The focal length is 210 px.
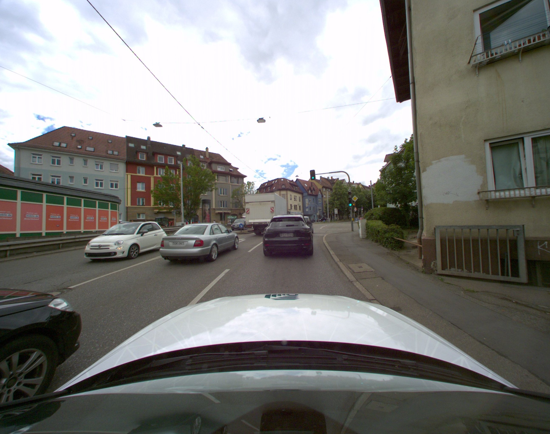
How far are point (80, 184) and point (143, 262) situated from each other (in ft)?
144

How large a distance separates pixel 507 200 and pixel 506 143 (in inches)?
49.2

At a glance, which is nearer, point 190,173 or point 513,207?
point 513,207

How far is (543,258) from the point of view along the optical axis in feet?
13.0

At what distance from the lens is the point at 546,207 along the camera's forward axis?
4.03 m

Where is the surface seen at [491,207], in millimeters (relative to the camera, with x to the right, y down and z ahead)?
(4590, -173, 4448)

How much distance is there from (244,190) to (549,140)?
49696 millimetres

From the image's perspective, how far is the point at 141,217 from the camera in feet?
142

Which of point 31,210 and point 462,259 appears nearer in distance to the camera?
point 462,259

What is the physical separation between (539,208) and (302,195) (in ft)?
244

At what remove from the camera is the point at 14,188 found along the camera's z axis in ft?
34.6

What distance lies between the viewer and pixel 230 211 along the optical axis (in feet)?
177

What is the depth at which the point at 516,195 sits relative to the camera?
423 cm

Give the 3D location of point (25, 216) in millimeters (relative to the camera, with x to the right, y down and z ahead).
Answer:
(-13532, 40, 10995)

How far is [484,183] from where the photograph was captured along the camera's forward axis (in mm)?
4543

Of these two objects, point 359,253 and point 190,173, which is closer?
point 359,253

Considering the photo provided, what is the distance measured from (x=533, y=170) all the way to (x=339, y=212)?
199 feet

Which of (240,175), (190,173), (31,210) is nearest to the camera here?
(31,210)

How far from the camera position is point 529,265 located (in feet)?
14.0

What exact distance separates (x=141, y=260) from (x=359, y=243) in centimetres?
921

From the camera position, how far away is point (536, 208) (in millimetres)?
4094

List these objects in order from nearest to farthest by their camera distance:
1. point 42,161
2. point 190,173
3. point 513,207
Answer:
point 513,207 < point 190,173 < point 42,161

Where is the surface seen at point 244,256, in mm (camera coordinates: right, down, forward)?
(-1378, 1602, 8240)
